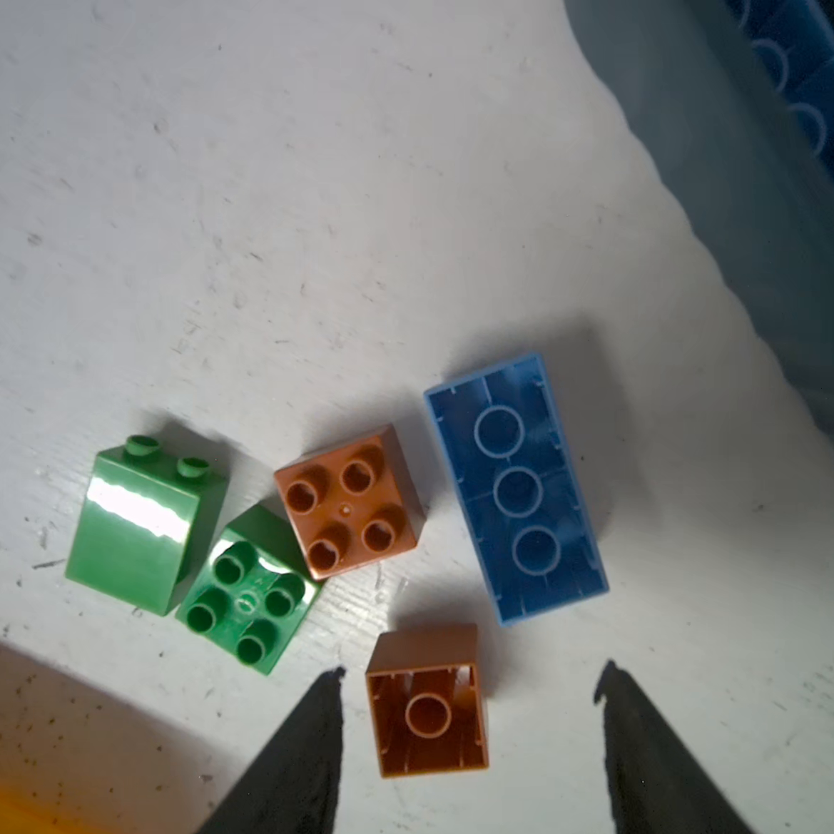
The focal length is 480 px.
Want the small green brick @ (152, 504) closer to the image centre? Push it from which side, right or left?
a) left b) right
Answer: a
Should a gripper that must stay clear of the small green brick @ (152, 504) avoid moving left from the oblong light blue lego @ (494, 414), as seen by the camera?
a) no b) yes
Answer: b
